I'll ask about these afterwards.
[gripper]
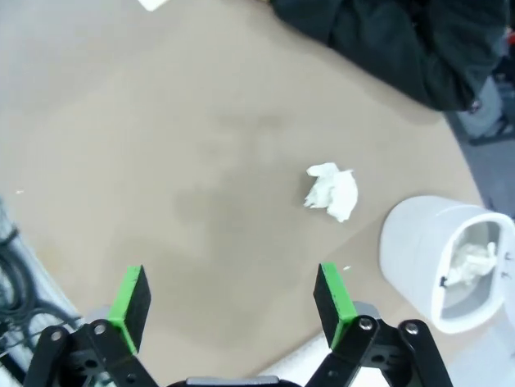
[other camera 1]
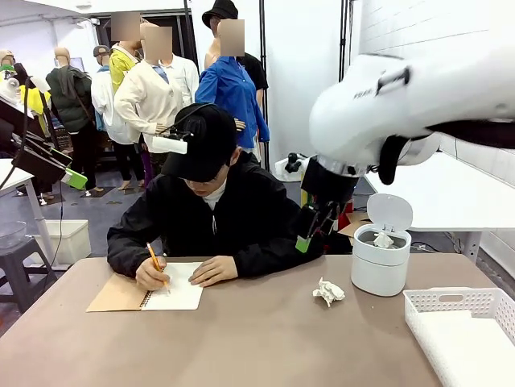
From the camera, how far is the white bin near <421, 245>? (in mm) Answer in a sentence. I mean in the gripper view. The camera is separated from the white bin near <421, 245> by 273mm.
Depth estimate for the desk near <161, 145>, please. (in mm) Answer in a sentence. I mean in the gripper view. The desk near <161, 145> appears at a camera distance of 342mm.
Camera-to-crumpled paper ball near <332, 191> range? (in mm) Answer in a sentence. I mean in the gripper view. The crumpled paper ball near <332, 191> appears at a camera distance of 355mm.
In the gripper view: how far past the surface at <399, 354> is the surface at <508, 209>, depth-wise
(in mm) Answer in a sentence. Subtracting the depth of the surface at <399, 354> from that of the surface at <508, 209> gives 1276mm.
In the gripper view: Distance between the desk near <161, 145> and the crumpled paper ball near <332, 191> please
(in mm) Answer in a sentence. The desk near <161, 145> and the crumpled paper ball near <332, 191> sit about 214mm from each other.
